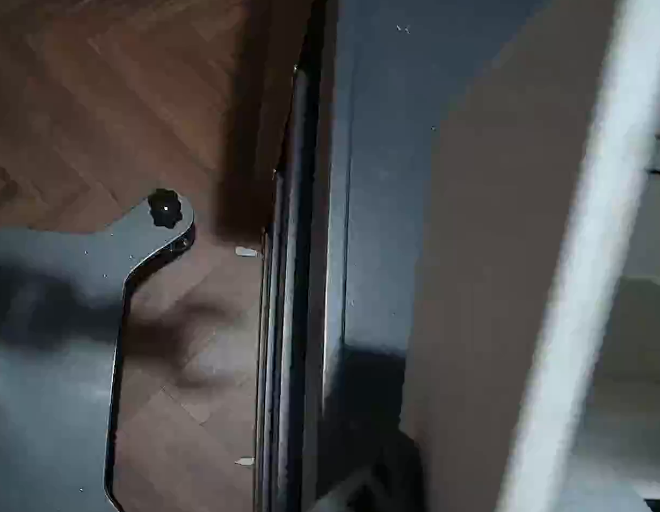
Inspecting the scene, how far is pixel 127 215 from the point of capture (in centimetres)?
107.8

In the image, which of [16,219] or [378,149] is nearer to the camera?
[378,149]

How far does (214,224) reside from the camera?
1.21 metres

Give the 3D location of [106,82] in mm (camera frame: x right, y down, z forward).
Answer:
(-519, -401, 1279)

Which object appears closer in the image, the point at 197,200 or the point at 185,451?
the point at 185,451

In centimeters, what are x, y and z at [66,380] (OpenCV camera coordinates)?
(-47.9, 21.6, 96.6)

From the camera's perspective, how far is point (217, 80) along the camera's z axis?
1332 millimetres

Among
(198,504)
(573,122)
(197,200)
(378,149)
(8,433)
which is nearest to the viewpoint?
(573,122)

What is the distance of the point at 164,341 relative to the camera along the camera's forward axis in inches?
43.75

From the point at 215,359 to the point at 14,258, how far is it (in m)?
0.42

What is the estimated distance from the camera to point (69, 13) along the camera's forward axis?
4.323ft

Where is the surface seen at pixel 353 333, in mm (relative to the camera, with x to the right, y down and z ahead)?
(12, 46, 317)

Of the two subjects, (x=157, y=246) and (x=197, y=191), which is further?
(x=197, y=191)

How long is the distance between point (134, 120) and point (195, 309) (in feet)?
1.51

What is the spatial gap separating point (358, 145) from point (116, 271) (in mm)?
802

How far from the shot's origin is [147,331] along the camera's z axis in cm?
111.3

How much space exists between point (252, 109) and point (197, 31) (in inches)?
9.94

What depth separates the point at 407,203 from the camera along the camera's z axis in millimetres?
359

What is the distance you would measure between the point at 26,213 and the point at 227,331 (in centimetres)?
48.7

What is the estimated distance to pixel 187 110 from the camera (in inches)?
50.83

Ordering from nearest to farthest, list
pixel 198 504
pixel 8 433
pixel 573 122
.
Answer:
pixel 573 122
pixel 8 433
pixel 198 504

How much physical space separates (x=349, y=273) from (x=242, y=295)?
0.87m

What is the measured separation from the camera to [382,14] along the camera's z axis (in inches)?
16.06
